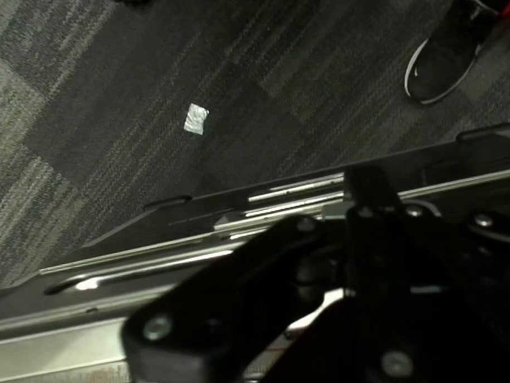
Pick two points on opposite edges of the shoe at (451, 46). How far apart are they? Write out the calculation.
Actual size ≈ 10.3 cm
Opposite edges: (432, 33), (473, 61)
Size in pixels = √((473 − 432)² + (61 − 33)²) = 50 px
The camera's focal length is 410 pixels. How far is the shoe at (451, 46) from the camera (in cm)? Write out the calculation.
Depth = focal length × actual size / size in pixels = 410 × 10.3 / 50 = 84.5 cm
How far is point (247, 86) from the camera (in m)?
0.939
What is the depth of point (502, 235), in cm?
11.6
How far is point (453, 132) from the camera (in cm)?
91.6
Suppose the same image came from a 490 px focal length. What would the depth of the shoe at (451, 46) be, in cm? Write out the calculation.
Depth = focal length × actual size / size in pixels = 490 × 10.3 / 50 = 100.9 cm
